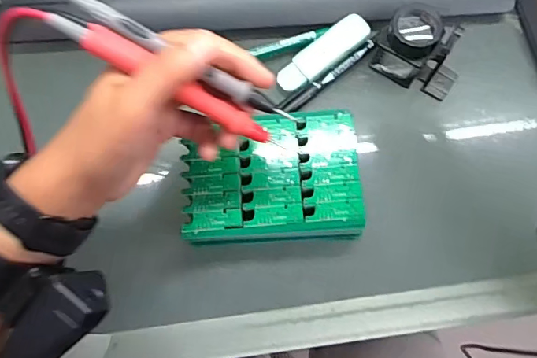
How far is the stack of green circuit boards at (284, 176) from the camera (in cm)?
34.6
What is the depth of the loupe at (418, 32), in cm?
34.8
